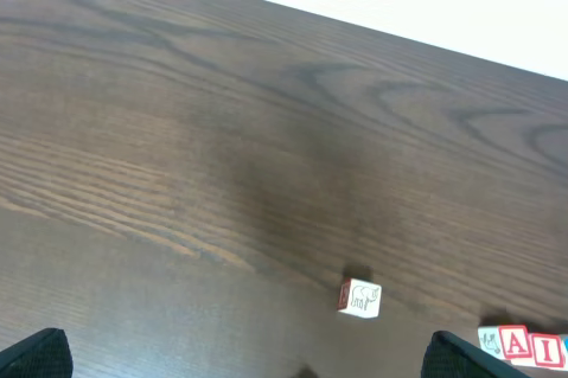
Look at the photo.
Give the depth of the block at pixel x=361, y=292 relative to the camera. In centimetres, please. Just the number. 36.4
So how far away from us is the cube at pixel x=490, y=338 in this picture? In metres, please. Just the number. 0.373
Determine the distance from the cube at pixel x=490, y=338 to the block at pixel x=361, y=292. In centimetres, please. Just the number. 13.9
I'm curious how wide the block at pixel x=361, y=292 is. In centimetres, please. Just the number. 3.7
